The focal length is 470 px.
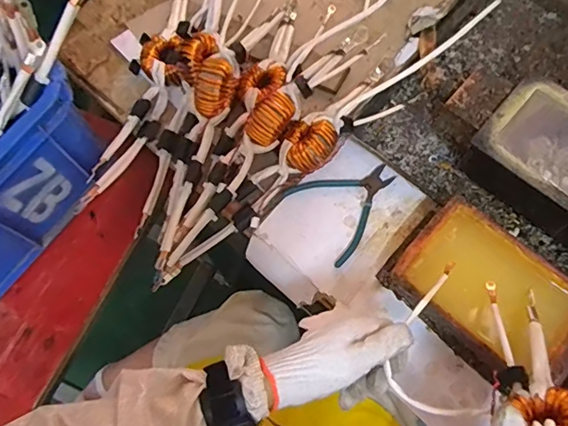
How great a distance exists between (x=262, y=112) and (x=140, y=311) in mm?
1097

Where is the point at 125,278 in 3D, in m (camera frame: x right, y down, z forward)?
(-0.481, 0.201, 1.470)

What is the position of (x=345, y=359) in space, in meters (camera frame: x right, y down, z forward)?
(0.053, 0.127, 0.402)

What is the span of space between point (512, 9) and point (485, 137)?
31.5 centimetres

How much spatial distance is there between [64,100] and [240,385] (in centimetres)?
41.6

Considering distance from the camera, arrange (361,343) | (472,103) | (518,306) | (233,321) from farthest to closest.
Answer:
(233,321)
(472,103)
(518,306)
(361,343)

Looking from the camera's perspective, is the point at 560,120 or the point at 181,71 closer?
the point at 560,120

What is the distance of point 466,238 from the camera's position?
54.8cm

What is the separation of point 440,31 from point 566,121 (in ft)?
0.792

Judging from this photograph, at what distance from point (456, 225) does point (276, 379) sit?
0.948ft

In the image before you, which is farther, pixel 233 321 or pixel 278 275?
pixel 233 321

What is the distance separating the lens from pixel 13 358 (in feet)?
2.181

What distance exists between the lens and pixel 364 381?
0.425 metres

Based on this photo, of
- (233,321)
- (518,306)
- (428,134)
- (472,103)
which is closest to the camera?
(518,306)

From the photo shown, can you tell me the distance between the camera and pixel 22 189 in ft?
2.072

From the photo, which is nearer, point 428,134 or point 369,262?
point 369,262

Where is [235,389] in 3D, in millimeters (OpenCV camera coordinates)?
(-40, 150, 398)

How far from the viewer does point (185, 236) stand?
24.42 inches

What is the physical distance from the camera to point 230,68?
0.660 meters

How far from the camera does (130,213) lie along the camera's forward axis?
0.731 m

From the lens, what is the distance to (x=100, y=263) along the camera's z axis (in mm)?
703

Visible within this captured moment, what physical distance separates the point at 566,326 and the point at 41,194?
0.678m

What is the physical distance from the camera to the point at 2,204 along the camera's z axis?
2.024 ft
